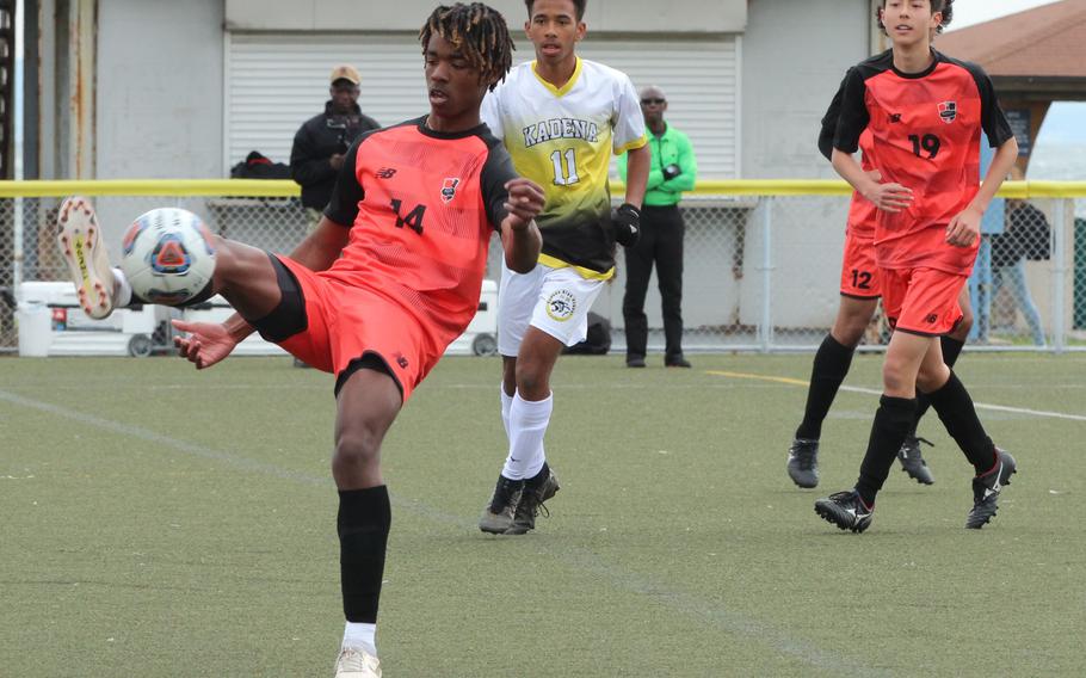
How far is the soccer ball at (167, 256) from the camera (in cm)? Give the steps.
Endpoints: (167, 206), (167, 306)
Physical size: about 20.8 cm
Size in the image = 306 - 206 = 100 px
Focal length: about 3800 px
Distance = focal length * physical size / size in the image = 3800 * 20.8 / 100 = 790.4 cm
